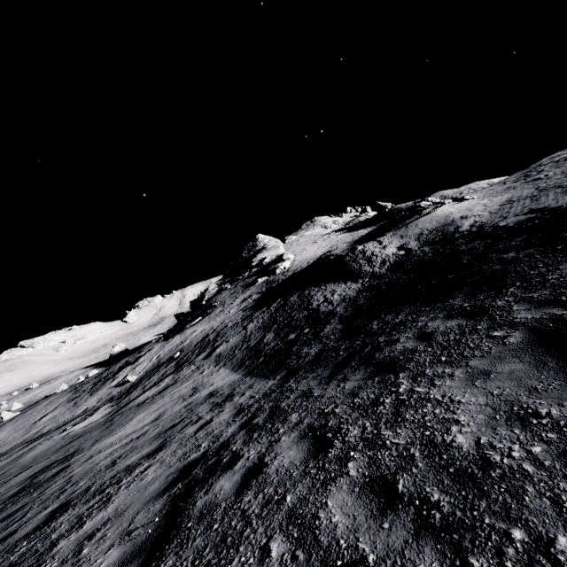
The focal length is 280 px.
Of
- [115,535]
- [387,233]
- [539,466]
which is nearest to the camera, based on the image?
[539,466]

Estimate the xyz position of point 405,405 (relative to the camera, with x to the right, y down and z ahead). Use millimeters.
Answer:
(1562, 1562, 3635)

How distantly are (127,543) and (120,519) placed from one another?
87 cm

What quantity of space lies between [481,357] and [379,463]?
221 cm

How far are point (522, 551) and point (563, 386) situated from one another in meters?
1.74

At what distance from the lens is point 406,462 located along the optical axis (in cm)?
265

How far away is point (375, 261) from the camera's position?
64.5ft

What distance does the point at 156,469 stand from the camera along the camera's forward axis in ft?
18.8

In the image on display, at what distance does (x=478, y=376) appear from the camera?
3.48m

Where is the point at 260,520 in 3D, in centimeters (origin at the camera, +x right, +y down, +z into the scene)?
(-23, 235, 282)

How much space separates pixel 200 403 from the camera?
34.1ft

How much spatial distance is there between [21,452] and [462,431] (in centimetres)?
2363

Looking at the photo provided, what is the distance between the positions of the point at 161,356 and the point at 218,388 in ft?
61.4

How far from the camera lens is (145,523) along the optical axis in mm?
3914

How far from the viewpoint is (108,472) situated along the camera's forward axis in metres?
6.86

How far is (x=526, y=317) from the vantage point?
4359 millimetres

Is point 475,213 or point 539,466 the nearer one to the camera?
point 539,466

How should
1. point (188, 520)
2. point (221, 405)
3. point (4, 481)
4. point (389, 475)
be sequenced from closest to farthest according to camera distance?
point (389, 475) < point (188, 520) < point (221, 405) < point (4, 481)

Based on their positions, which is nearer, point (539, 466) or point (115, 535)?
point (539, 466)

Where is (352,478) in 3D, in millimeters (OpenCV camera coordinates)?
(670, 1906, 2766)

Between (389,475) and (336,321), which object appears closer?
(389,475)

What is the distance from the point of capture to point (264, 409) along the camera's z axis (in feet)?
21.4

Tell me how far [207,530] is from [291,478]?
3.39ft
